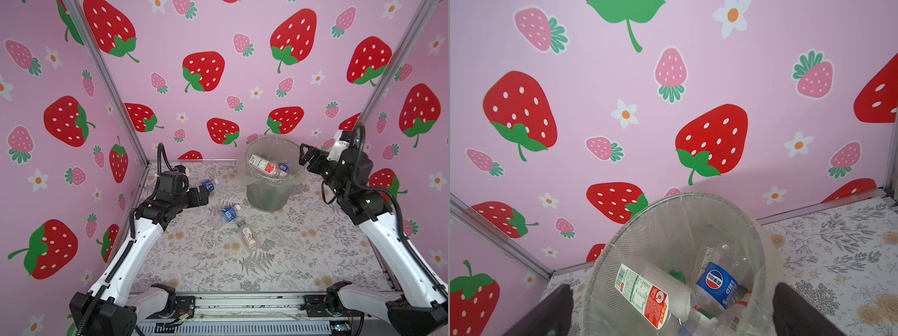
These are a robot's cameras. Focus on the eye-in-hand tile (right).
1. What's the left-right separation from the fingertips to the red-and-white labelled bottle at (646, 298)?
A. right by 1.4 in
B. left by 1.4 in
B
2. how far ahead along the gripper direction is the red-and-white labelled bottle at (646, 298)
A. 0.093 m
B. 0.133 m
B
